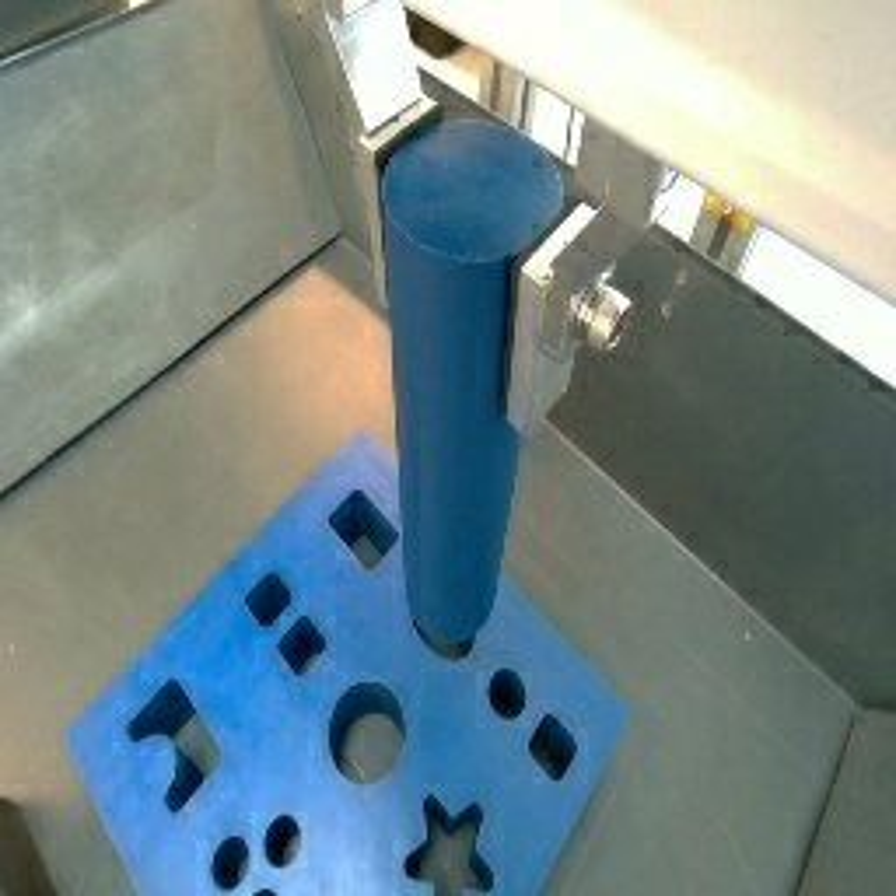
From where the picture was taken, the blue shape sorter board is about 307 mm away.
